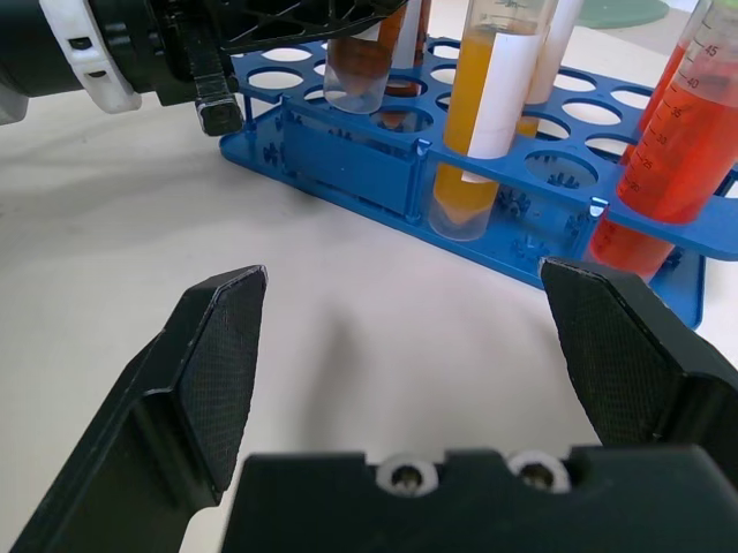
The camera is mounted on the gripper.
**Question:** Tell me the distance from the camera to the spot at pixel (540, 354). Use a full sentence.
**Answer:** Along the camera's viewing axis, the spot at pixel (540, 354) is 16.3 centimeters out.

**Question:** Would you say the spot at pixel (469, 358) lies more than 8 centimeters from where the camera is? (Y/N)
**Answer:** Y

**Question:** At what distance from the camera does the spot at pixel (133, 36) appear? Use a full sentence.
**Answer:** The distance from the camera to the spot at pixel (133, 36) is 13.2 centimeters.

**Question:** What is the Euclidean distance between the spot at pixel (133, 36) and the spot at pixel (255, 154)? Use a full sentence.
**Answer:** Between the spot at pixel (133, 36) and the spot at pixel (255, 154), the distance is 10.6 centimeters.

**Question:** Estimate the distance that separates the spot at pixel (85, 126) and the spot at pixel (468, 227). Use a full sentence.
**Answer:** As the crow flies, the spot at pixel (85, 126) to the spot at pixel (468, 227) is 22.2 centimeters.

**Question:** Please report the distance between the lens and the spot at pixel (220, 283). Use a full sentence.
**Answer:** The estimated depth of the spot at pixel (220, 283) from the camera is 8.3 centimeters.

